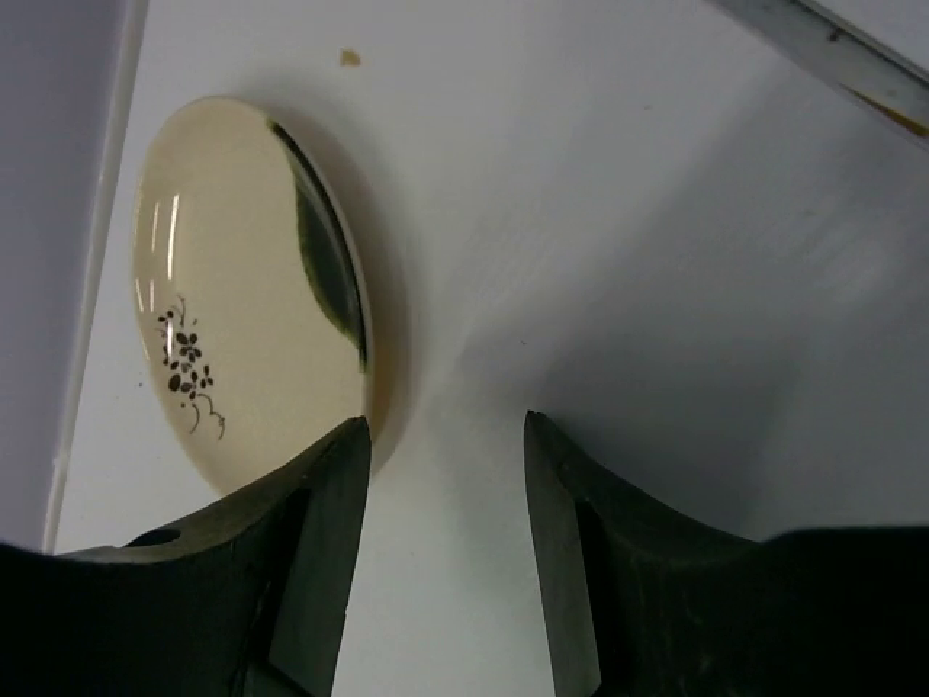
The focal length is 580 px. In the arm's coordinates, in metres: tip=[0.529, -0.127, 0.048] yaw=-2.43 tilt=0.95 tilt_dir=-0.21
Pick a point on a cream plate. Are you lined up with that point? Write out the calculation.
Cream plate: pixel (250, 294)
Going straight down, the gripper lands at: (476, 417)
Error right in the picture ≈ -0.107 m
Error up in the picture ≈ 0.031 m
Picture right, in the arm's axes = (cos(yaw), sin(yaw)) = (cos(-2.43), sin(-2.43)) = (-0.757, -0.653)
Picture up, in the arm's axes = (-sin(yaw), cos(yaw)) = (0.653, -0.757)
Move = error right * picture right + error up * picture up = -0.107 * (-0.757, -0.653) + 0.031 * (0.653, -0.757) = (0.101, 0.046) m
Target = tip + move = (0.529, -0.127) + (0.101, 0.046) = (0.630, -0.081) m
Length of the move = sqrt(0.101^2 + 0.046^2) = 0.111 m
Lined up (within 0.02 m)? 0.111 >= 0.02, so no
